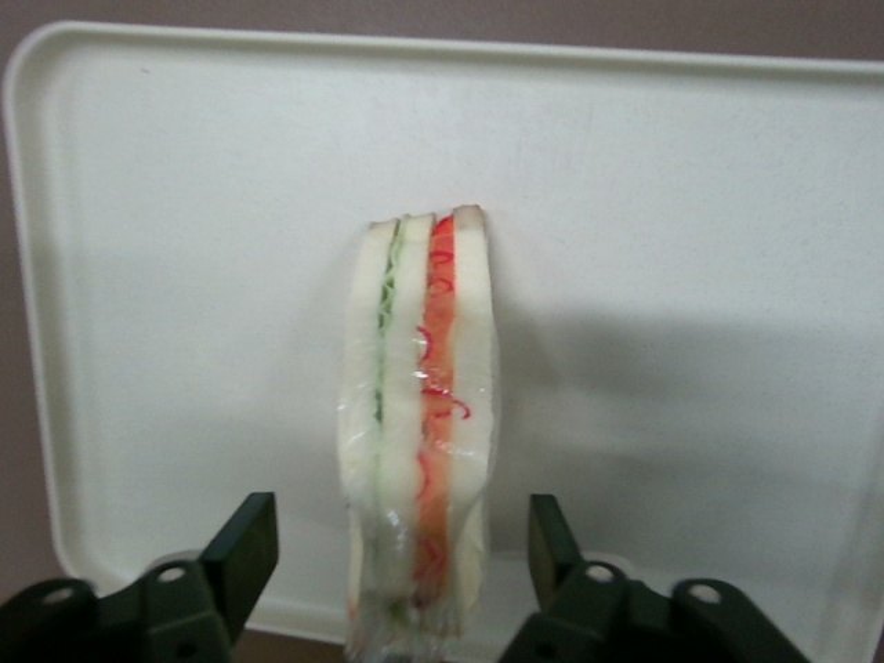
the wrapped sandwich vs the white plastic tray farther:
The white plastic tray
